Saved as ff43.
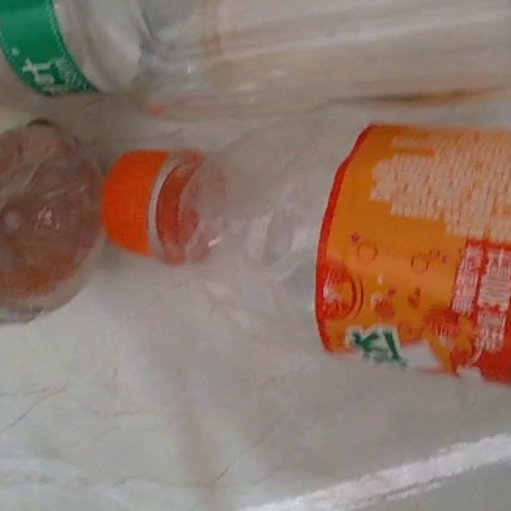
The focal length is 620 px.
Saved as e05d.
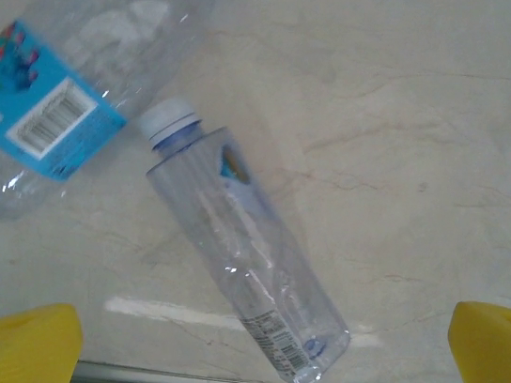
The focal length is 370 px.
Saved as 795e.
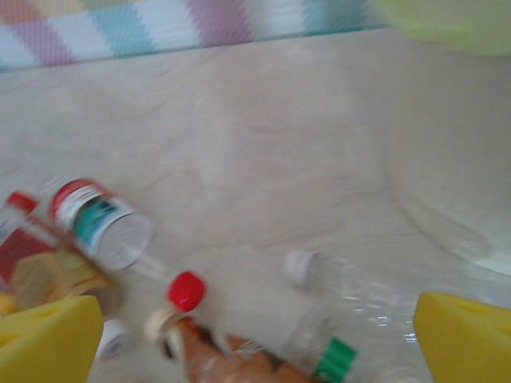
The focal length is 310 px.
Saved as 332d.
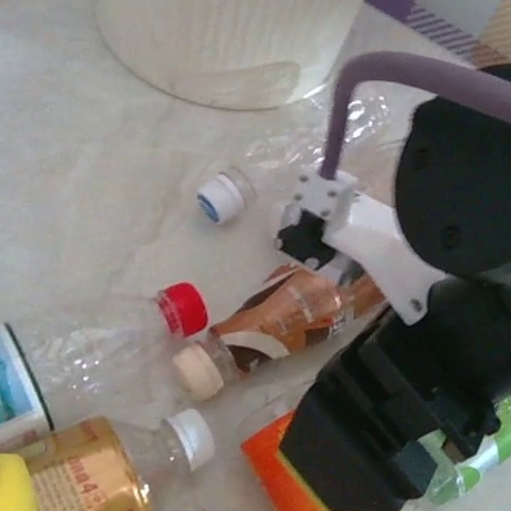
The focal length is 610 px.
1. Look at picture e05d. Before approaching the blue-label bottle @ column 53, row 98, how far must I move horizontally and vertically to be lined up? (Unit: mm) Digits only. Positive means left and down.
(95, -34)
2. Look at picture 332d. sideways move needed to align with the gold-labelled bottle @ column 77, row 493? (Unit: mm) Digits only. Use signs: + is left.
113
